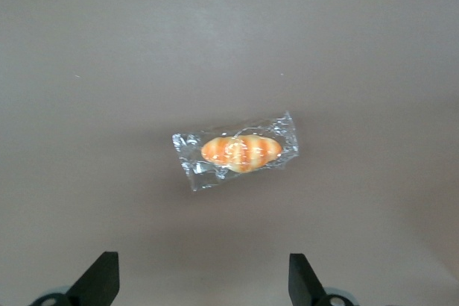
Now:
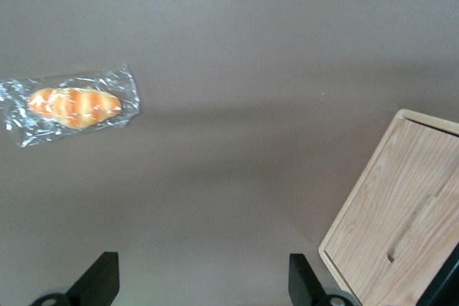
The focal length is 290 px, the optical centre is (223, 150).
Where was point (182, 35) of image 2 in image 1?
[337, 82]
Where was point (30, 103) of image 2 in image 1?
[205, 152]
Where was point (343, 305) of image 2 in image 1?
on the gripper
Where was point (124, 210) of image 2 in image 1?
[272, 246]
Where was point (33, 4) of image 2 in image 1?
[212, 67]
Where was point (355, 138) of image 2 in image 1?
out of view
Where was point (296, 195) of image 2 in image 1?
[440, 227]
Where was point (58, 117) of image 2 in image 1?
[232, 164]
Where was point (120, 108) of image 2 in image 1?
[281, 152]
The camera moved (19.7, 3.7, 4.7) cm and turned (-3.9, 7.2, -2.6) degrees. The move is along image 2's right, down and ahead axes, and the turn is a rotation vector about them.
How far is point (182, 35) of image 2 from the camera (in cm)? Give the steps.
Same point in image 1: (337, 82)
Lens distortion: small
With the camera's turn undone = (337, 82) rotated by (3.9, -7.2, 2.6) degrees = (302, 68)
Parallax in x = 302 - 182 = 120 px
Pixels from centre = 302 - 223 = 79 px
Depth = (focal length * move right - pixels from centre * move ahead) / parallax = (290 * 19.7 - 79 * 4.7) / 120 = (5713 - 371.3) / 120 = 5341.7 / 120 = 44.5 cm
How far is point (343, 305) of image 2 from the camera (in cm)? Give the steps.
Same point in image 1: it moves with the camera, so can't triangulate
Depth by eye: about 9.8 cm
